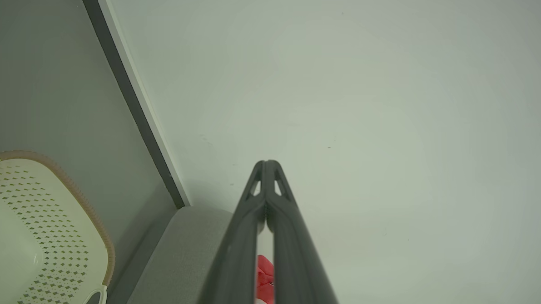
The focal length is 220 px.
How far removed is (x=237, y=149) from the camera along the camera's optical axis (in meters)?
0.692

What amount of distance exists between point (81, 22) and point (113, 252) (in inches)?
21.55

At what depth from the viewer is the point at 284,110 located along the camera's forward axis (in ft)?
2.042

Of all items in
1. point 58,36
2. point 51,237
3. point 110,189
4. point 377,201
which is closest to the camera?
point 51,237

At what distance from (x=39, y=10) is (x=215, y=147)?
496 millimetres

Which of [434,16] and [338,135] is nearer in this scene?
[434,16]

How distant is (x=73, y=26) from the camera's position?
1.599 feet

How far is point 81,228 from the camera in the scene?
356mm

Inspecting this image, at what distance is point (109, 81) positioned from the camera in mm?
592

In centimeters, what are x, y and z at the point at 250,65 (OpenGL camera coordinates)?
(-5.0, 22.1, -56.5)

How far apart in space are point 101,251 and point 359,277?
0.954m

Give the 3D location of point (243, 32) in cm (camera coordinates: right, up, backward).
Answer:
(-6.2, 28.6, -52.7)

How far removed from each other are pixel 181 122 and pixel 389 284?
1.077 metres

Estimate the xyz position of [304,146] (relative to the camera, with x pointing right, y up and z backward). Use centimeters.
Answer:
(10.5, 1.7, -67.6)

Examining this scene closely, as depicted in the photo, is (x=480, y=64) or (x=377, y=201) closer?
(x=480, y=64)

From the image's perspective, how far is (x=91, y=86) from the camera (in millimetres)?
535

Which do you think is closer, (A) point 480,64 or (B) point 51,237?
(B) point 51,237

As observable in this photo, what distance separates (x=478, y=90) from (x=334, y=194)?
482 mm

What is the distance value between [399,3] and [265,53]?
0.315 m

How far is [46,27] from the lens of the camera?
1.393ft

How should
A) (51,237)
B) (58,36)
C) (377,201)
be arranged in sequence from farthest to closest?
(377,201), (58,36), (51,237)

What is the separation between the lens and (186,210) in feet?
2.675

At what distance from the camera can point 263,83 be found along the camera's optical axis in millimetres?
587
